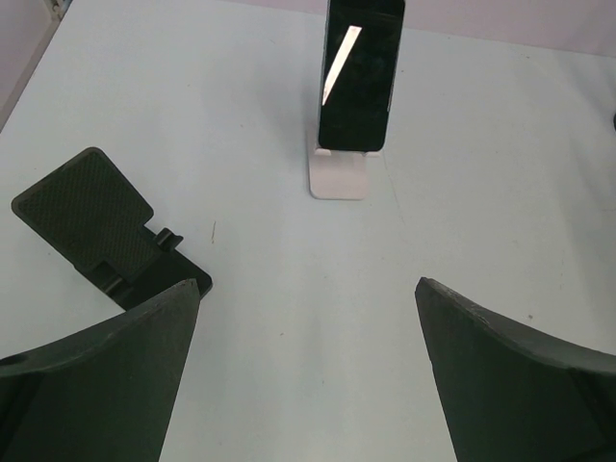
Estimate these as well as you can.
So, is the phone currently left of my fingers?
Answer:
No
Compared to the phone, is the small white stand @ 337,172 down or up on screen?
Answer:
Down
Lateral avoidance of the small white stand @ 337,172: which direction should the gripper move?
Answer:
Left
